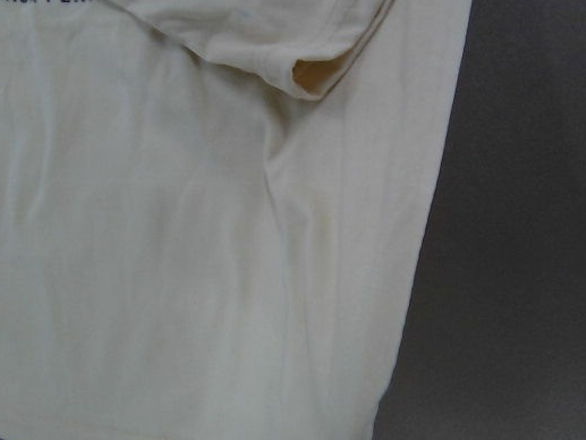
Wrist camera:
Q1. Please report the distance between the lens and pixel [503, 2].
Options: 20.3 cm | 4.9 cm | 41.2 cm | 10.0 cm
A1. 20.3 cm

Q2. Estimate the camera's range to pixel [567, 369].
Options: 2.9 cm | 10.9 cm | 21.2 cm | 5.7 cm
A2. 21.2 cm

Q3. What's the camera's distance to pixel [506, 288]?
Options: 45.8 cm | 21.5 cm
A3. 21.5 cm

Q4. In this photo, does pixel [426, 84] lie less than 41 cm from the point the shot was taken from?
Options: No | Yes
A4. Yes

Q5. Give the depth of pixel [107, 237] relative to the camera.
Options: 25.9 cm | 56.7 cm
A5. 25.9 cm

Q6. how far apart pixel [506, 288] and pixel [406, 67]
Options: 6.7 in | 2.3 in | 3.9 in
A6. 3.9 in

